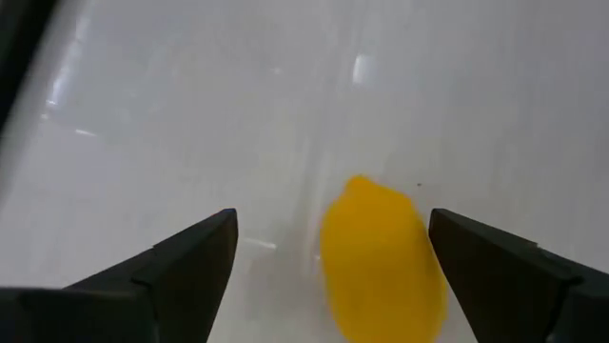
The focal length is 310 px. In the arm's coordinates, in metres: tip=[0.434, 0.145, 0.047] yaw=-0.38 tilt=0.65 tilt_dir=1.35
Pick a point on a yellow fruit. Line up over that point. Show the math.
Yellow fruit: pixel (381, 262)
Going straight down, the gripper lands at: (338, 236)
Gap right in the image ≈ 0.017 m
Gap up in the image ≈ -0.011 m
Image right, in the arm's axes = (cos(yaw), sin(yaw)) = (cos(-0.38), sin(-0.38)) = (0.929, -0.371)
Image up, in the arm's axes = (-sin(yaw), cos(yaw)) = (0.371, 0.929)
Move = gap right × image right + gap up × image up = 0.017 × (0.929, -0.371) + (-0.011) × (0.371, 0.929) = (0.012, -0.017) m
Goal = tip + move = (0.434, 0.145) + (0.012, -0.017) = (0.446, 0.128) m
Distance to move = √(0.012² + (-0.017)²) = 0.021 m
Lined up to begin with (within 0.02 m)? 0.021 ≥ 0.02, so no
